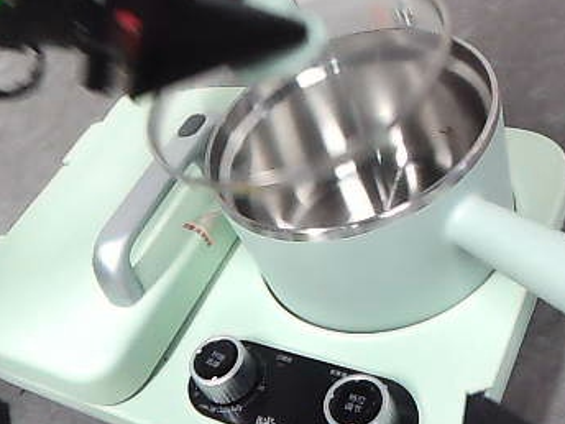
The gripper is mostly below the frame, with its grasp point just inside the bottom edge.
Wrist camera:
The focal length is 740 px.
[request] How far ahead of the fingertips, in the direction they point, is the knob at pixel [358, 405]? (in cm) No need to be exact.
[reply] 20
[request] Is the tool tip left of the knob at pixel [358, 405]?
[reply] Yes.
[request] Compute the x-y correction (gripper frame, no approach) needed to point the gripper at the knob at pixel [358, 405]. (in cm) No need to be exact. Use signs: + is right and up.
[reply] (6, -13)
